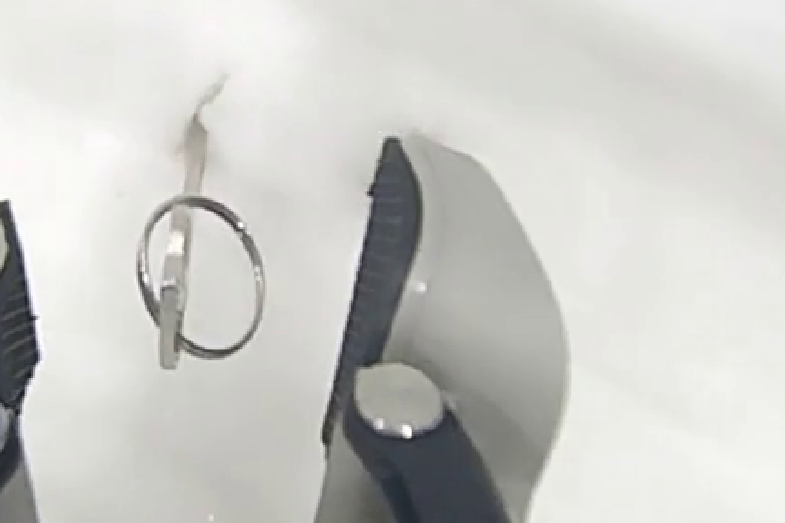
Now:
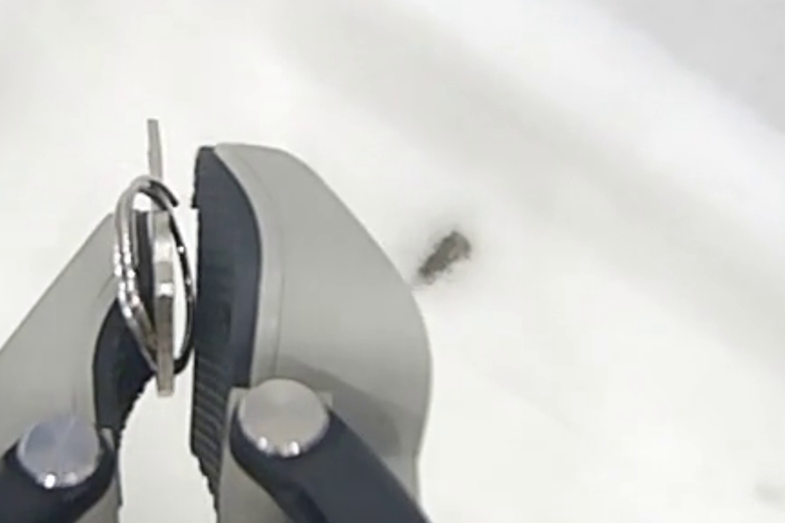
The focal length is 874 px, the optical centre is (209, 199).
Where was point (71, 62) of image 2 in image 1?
out of view
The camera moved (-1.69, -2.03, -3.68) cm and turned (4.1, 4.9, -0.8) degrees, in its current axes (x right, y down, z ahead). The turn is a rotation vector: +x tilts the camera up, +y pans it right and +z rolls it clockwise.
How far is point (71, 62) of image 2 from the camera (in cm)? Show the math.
Match in image 1: out of view, so can't triangulate
Depth ~ 18.2 cm
